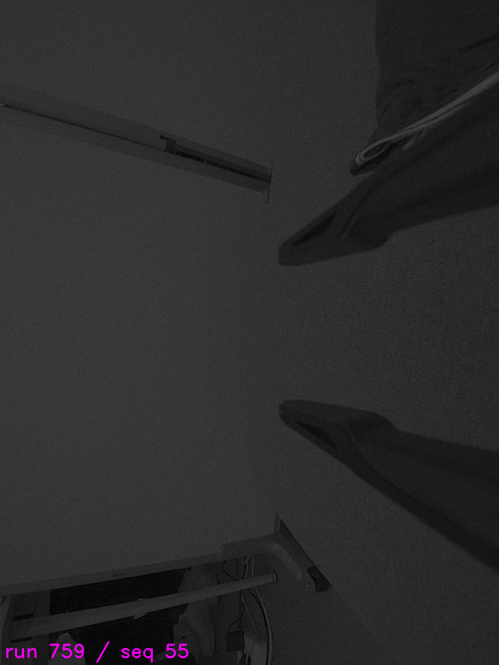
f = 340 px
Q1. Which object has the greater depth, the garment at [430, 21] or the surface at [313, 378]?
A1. the surface at [313, 378]

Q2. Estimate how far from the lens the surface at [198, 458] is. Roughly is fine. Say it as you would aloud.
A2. eighty-six centimetres

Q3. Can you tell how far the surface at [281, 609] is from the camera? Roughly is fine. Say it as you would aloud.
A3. one hundred eight centimetres

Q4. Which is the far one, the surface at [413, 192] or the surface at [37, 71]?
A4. the surface at [37, 71]

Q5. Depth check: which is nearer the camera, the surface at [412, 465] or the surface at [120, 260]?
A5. the surface at [412, 465]

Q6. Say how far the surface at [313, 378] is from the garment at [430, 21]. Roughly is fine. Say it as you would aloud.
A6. thirty-one centimetres

